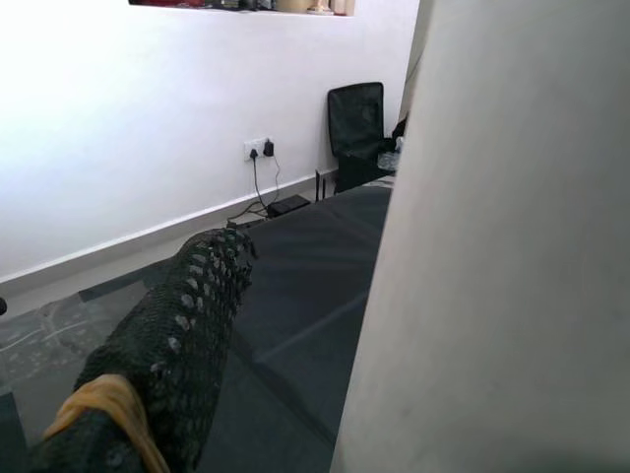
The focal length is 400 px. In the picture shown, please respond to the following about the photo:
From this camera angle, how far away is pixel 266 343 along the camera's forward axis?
0.970 feet

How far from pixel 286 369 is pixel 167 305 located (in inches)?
8.65

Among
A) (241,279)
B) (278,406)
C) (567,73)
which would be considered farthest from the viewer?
(278,406)

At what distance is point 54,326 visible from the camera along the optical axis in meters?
0.297

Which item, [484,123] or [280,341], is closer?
[484,123]

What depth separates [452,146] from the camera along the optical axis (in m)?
0.059

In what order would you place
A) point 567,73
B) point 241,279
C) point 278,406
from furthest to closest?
point 278,406 → point 241,279 → point 567,73

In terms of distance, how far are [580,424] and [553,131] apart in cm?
4.2

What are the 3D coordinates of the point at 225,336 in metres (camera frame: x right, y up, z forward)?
(-0.019, -0.021, 0.084)

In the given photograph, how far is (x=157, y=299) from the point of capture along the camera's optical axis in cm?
7.2

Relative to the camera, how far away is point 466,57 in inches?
2.21

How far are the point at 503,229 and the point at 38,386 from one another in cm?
30.1

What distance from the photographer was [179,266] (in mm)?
76

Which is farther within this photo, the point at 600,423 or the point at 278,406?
the point at 278,406

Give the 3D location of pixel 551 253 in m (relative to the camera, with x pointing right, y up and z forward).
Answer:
(0.034, -0.003, 0.056)

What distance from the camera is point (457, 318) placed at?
0.061m

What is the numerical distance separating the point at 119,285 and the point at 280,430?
0.193m

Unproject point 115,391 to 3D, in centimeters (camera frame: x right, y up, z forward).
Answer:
(-3.4, -2.7, 6.9)

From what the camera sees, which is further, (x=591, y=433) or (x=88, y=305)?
(x=88, y=305)

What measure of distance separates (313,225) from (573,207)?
39.3 cm

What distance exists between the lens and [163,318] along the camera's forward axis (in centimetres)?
7.0

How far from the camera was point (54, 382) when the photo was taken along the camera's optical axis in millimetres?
258
